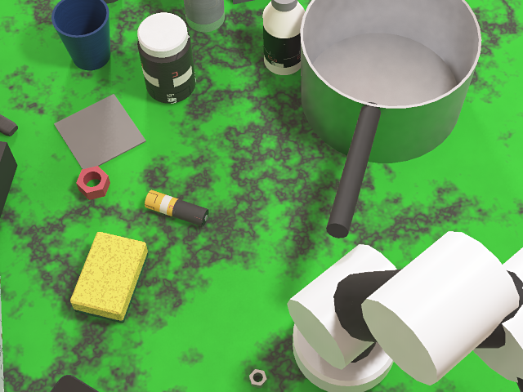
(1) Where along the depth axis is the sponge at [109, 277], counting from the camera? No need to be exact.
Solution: 1.00 m
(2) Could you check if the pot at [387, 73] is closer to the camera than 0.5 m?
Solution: no
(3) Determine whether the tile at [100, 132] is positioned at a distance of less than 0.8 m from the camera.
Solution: no
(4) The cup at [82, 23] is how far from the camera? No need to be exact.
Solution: 1.16 m
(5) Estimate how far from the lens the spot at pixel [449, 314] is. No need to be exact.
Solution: 0.68 m
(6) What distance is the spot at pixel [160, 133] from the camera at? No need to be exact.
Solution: 1.12 m
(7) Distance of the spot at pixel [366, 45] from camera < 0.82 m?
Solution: no
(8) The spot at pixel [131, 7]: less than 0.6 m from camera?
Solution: no
